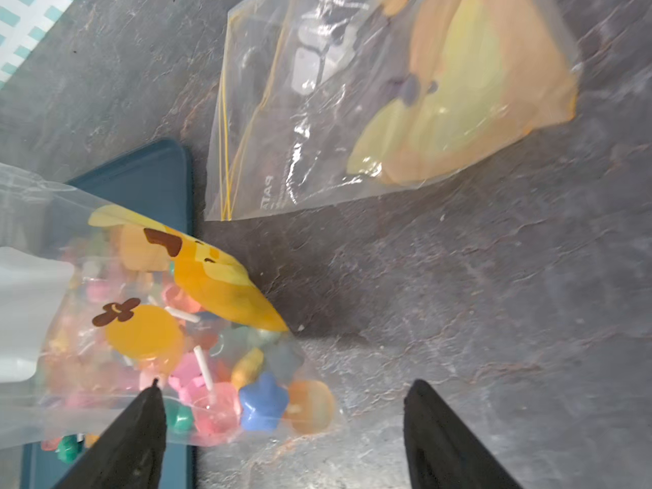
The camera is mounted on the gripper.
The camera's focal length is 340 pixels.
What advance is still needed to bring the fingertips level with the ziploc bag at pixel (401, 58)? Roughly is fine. Still 17 cm.
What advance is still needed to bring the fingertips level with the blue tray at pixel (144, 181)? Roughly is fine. Still 26 cm.
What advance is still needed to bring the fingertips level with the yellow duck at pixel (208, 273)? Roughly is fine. Still 8 cm.
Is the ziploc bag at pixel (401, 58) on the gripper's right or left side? Right, no doubt.
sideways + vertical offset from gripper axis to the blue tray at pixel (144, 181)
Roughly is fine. In gripper coordinates, pointing the fingers straight at the blue tray at pixel (144, 181) calls for a shift of 14 cm to the left and 3 cm down.
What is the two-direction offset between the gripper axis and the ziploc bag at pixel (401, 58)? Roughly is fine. Move the gripper 7 cm to the right and 8 cm up.
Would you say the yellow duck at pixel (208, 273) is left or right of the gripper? It's left for the yellow duck at pixel (208, 273).
